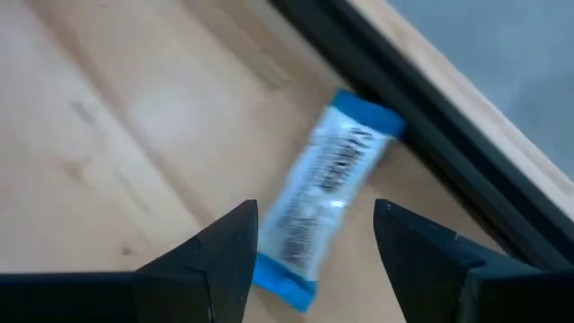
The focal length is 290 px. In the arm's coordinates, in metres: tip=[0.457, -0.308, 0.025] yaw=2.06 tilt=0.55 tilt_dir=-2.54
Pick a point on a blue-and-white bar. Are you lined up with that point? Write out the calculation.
Blue-and-white bar: at (325, 202)
Going straight down, the gripper lands at: (320, 211)
Gap right in the image ≈ 0.002 m
Gap up in the image ≈ 0.004 m
Image right, in the arm's axes = (cos(yaw), sin(yaw)) = (cos(2.06), sin(2.06)) = (-0.470, 0.883)
Image up, in the arm's axes = (-sin(yaw), cos(yaw)) = (-0.883, -0.470)
Move = gap right × image right + gap up × image up = 0.002 × (-0.470, 0.883) + 0.004 × (-0.883, -0.470) = (-0.004, 0.000) m
New position = tip + move = (0.457, -0.308) + (-0.004, 0.000) = (0.453, -0.308) m
Distance to move = √((-0.004)² + 0.000²) = 0.004 m
Lined up (within 0.02 m)? 0.004 < 0.02, so yes
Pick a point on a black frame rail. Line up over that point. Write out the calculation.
Black frame rail: at (421, 144)
Going straight down, the gripper lands at: (320, 211)
Gap right in the image ≈ 0.045 m
Gap up in the image ≈ 0.028 m
Image right, in the arm's axes = (cos(yaw), sin(yaw)) = (cos(2.06), sin(2.06)) = (-0.470, 0.883)
Image up, in the arm's axes = (-sin(yaw), cos(yaw)) = (-0.883, -0.470)
Move = gap right × image right + gap up × image up = 0.045 × (-0.470, 0.883) + 0.028 × (-0.883, -0.470) = (-0.046, 0.027) m
New position = tip + move = (0.457, -0.308) + (-0.046, 0.027) = (0.411, -0.281) m
Distance to move = √((-0.046)² + 0.027²) = 0.053 m
Lined up before the move (within 0.02 m)? 0.053 ≥ 0.02, so no
